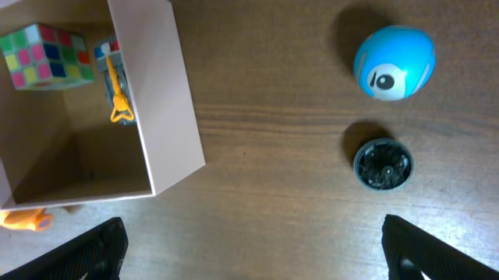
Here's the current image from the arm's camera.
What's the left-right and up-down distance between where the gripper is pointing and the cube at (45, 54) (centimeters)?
Left 21.2 cm, up 4.4 cm

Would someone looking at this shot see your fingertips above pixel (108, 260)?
Yes

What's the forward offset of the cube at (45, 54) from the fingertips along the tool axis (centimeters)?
Approx. 20.1 cm

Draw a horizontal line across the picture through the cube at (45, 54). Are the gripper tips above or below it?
Below

